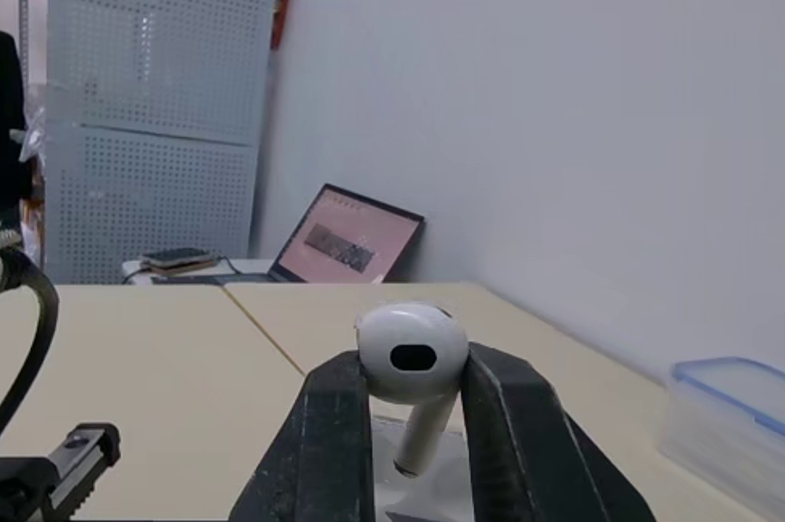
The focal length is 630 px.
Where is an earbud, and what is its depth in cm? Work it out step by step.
Pixel: (415, 350)
Edge pixels: (380, 397), (461, 370)
Size in the image = √((461 − 380)² + (397 − 370)²) = 85 px
True size ≈ 1.3 cm
Depth = focal length × true size / size in the image = 630 × 1.3 / 85 = 9.6 cm
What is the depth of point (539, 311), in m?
0.821
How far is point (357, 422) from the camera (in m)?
0.075
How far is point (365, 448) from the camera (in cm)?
7.1
